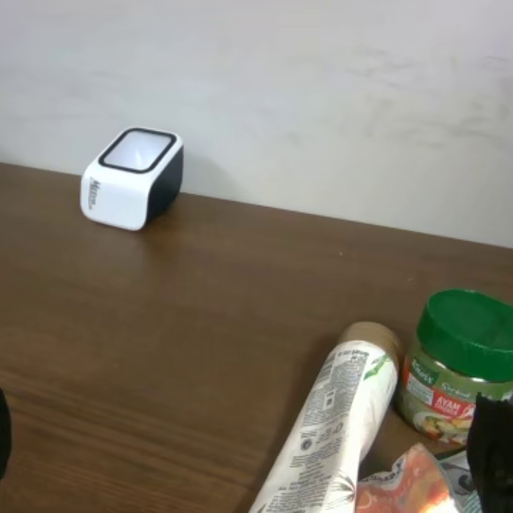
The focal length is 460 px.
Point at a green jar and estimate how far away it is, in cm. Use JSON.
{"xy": [470, 351], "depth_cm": 26.6}
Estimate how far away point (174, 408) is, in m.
0.318
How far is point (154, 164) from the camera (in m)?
0.543
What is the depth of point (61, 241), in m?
0.514
